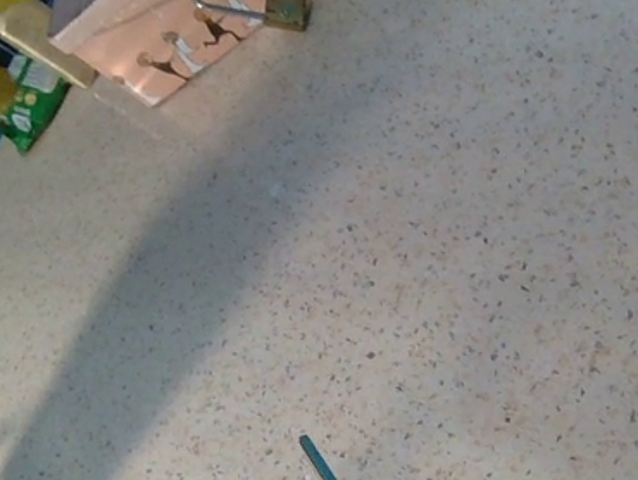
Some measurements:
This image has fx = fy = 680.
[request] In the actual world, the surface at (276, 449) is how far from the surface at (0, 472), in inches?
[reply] 10.3in
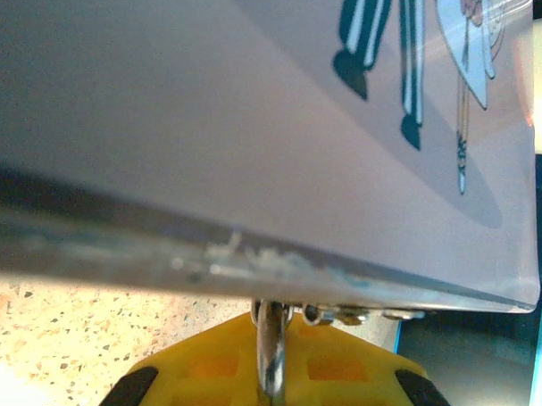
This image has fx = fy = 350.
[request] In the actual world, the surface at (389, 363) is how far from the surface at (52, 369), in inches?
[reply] 4.8in
